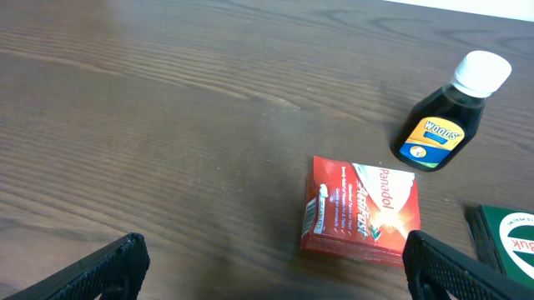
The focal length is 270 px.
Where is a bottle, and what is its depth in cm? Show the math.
Location: (438, 130)
Edges: (434, 91), (475, 132)
Apparent span = √((475 − 434)² + (132 − 91)²) = 58 px
Real span ≈ 4.7 cm
Depth = focal length × real span / apparent span = 270 × 4.7 / 58 = 21.9 cm
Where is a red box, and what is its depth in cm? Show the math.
Location: (362, 217)
Edges: (305, 202), (420, 222)
Apparent span = √((420 − 305)² + (222 − 202)²) = 117 px
Real span ≈ 8.3 cm
Depth = focal length × real span / apparent span = 270 × 8.3 / 117 = 19.2 cm
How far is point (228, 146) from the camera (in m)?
0.272
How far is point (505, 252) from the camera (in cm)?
19.2
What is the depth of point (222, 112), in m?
0.301
